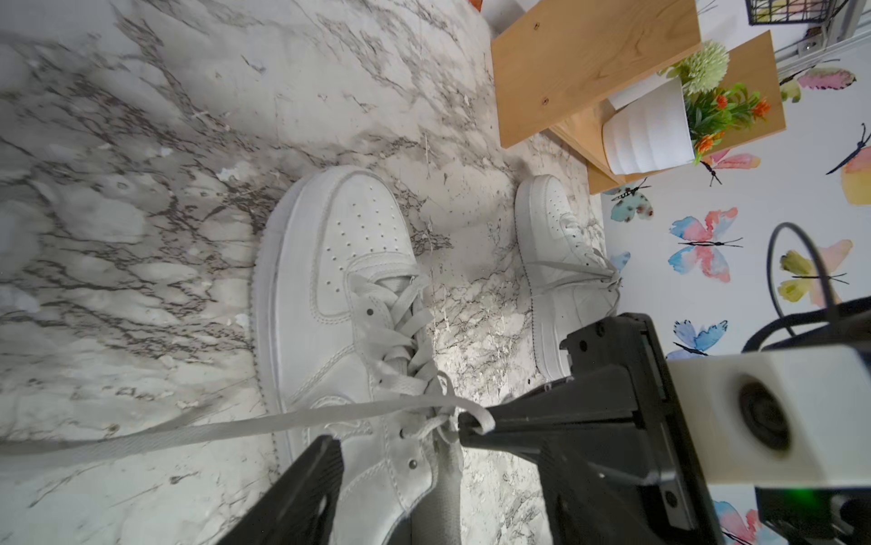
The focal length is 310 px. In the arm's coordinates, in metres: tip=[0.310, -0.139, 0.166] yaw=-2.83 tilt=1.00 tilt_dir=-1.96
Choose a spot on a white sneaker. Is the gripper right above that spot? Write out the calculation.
White sneaker: at (573, 277)
Going straight down, the gripper lands at: (316, 414)
Offset right in the picture ≈ 0.321 m
Offset up in the picture ≈ 0.117 m
Picture right, in the arm's axes = (cos(yaw), sin(yaw)) = (cos(-2.83), sin(-2.83)) = (-0.952, -0.307)
Picture up, in the arm's axes = (-sin(yaw), cos(yaw)) = (0.307, -0.952)
Move = offset right × picture right + offset up × picture up = 0.321 × (-0.952, -0.307) + 0.117 × (0.307, -0.952) = (-0.270, -0.210) m
New position = tip + move = (0.310, -0.139) + (-0.270, -0.210) = (0.040, -0.349) m
Length of the move = √((-0.270)² + (-0.210)²) = 0.342 m
Lined up (within 0.02 m)? 0.342 ≥ 0.02, so no
